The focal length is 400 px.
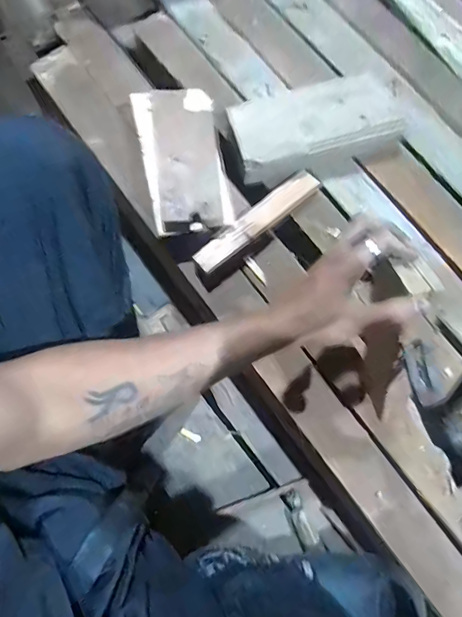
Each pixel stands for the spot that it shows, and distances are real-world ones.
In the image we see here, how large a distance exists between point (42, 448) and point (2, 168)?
221 millimetres

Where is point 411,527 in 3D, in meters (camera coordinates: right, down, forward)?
(0.241, 0.292, 0.533)

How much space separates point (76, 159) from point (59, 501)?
286mm

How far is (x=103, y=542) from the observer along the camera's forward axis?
0.33 m

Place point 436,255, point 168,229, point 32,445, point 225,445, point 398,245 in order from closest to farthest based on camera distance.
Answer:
point 32,445
point 398,245
point 168,229
point 436,255
point 225,445

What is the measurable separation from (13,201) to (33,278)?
0.06 metres

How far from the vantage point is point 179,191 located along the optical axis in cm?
53.2

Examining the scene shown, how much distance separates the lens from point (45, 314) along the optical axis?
34.3cm

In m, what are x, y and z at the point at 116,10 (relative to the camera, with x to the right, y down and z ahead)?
(-0.269, -0.698, 0.935)

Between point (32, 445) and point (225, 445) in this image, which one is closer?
point (32, 445)

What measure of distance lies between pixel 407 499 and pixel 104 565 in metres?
0.40

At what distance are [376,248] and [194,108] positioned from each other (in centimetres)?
35.9

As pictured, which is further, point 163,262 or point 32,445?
point 163,262

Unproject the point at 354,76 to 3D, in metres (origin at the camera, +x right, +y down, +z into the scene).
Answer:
(0.183, -0.343, 0.591)

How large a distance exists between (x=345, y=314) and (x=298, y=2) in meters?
0.59

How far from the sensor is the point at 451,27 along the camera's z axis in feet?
2.57

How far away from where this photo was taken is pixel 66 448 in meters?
0.32

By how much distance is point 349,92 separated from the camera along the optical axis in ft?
1.91

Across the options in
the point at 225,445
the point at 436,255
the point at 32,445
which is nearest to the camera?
the point at 32,445

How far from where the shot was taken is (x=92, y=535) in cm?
33.1

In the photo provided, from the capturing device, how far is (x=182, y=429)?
0.65 meters

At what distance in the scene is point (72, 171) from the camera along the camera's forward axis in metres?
0.33

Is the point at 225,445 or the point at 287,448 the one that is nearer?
the point at 287,448
